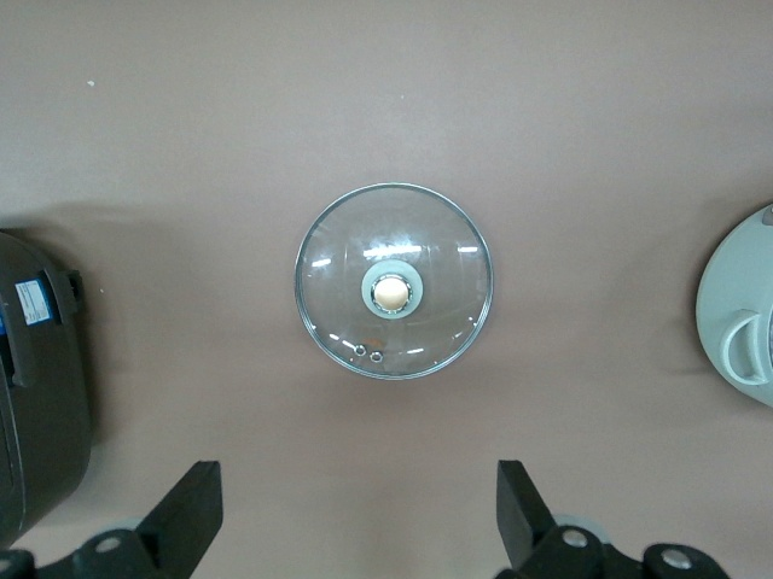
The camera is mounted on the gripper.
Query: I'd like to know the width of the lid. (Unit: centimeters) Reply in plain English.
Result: roughly 23.4 cm
